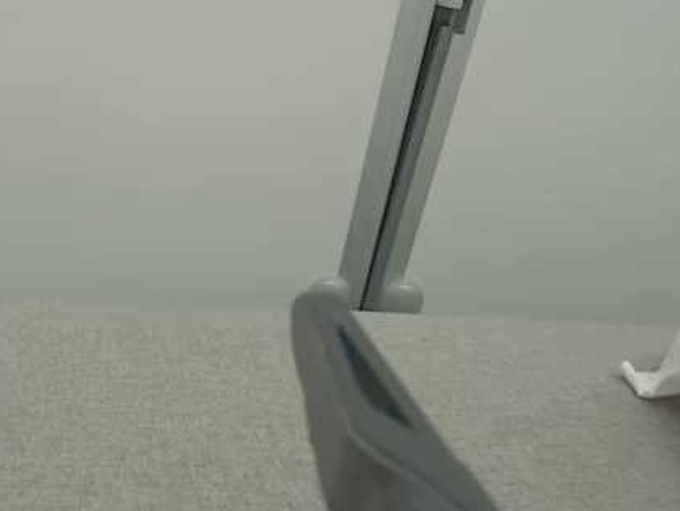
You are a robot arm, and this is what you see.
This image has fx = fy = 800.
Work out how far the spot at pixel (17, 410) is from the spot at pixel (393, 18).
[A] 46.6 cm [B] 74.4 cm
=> [A]
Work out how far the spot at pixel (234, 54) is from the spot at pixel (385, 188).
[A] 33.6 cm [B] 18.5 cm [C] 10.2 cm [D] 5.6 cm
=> [B]
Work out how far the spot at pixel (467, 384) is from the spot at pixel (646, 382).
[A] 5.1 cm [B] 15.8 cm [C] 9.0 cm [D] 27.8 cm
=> [C]
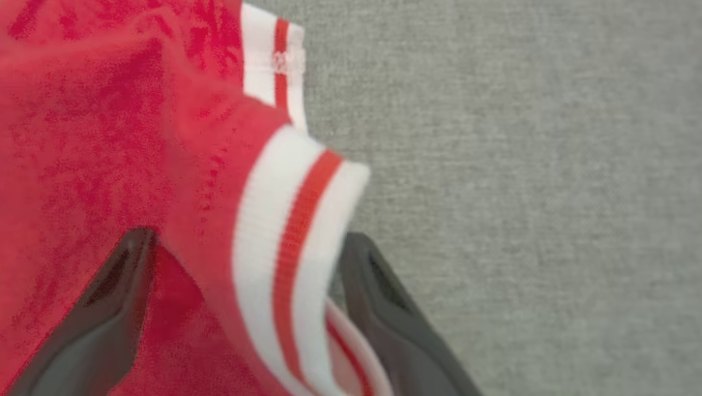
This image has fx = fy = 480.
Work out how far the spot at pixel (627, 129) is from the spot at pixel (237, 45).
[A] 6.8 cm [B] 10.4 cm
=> [B]
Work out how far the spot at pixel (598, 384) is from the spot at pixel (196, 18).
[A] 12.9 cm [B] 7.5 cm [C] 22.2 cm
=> [A]
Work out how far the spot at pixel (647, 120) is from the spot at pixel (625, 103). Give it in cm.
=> 0.7 cm
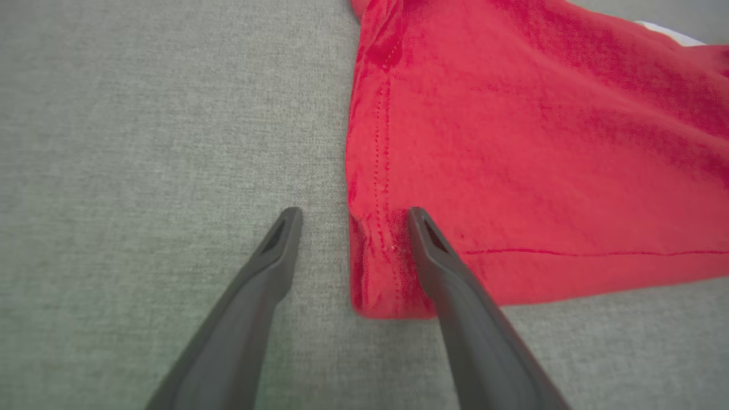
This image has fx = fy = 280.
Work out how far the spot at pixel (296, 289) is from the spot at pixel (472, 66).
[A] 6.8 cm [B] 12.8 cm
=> [B]
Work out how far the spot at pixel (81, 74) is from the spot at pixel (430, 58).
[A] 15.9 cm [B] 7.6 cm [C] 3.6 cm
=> [A]
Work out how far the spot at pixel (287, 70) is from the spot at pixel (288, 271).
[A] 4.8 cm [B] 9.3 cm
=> [B]
